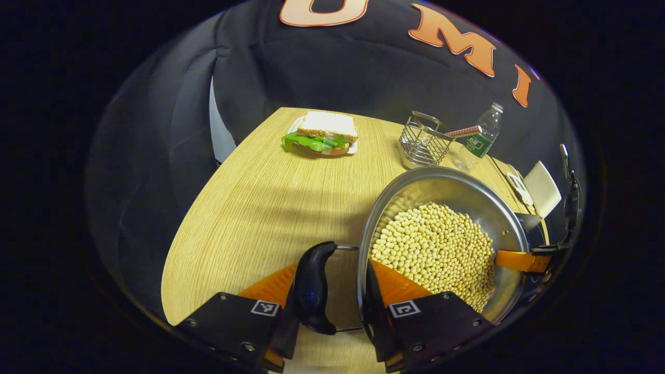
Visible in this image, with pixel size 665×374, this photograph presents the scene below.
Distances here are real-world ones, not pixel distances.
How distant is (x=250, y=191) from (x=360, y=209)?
0.160 meters

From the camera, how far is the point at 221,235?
170mm

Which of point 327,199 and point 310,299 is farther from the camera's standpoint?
point 327,199

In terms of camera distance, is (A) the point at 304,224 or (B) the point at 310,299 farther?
(A) the point at 304,224

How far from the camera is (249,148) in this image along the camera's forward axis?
290 millimetres

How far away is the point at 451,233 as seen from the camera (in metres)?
0.185

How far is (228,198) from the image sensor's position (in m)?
0.210

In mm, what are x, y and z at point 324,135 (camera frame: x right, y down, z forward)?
(-14, -105, 274)

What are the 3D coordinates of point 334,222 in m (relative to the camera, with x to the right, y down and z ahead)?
(0.002, 0.047, 0.203)

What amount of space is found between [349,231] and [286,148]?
0.205 m

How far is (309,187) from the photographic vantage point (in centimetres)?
23.8

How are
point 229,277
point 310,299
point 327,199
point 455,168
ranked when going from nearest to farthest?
point 310,299 → point 229,277 → point 327,199 → point 455,168

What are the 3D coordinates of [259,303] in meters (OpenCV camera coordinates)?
(-0.039, 0.068, 0.062)

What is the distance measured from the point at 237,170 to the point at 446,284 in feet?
1.206

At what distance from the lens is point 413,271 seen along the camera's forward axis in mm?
149

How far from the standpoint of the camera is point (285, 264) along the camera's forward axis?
0.160 meters

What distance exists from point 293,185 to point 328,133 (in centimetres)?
12.0

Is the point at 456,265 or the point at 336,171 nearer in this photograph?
the point at 456,265

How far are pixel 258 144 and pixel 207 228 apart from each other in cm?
21.2

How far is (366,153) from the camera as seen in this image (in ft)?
1.013

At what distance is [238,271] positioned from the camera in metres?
0.144

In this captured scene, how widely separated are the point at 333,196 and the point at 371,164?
0.105 meters

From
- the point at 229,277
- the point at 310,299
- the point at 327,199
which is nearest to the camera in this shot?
the point at 310,299
